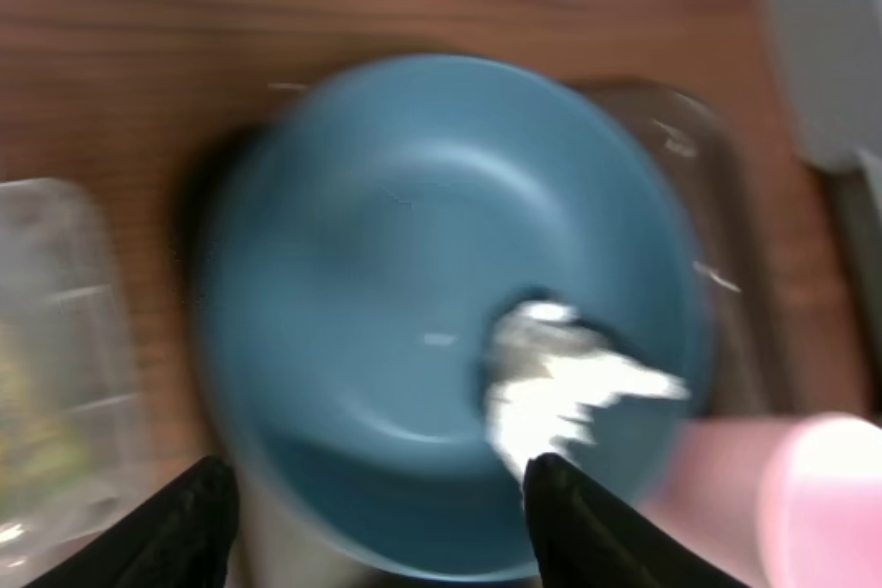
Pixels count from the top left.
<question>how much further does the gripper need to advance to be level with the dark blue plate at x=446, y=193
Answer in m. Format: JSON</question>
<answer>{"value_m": 0.181}</answer>
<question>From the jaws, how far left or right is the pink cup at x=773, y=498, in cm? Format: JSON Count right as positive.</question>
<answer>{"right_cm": 13.9}</answer>
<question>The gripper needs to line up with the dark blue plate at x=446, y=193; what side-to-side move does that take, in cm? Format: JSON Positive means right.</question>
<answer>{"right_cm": 3.4}</answer>
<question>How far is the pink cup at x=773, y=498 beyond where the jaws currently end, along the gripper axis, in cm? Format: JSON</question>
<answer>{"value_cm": 6.3}</answer>
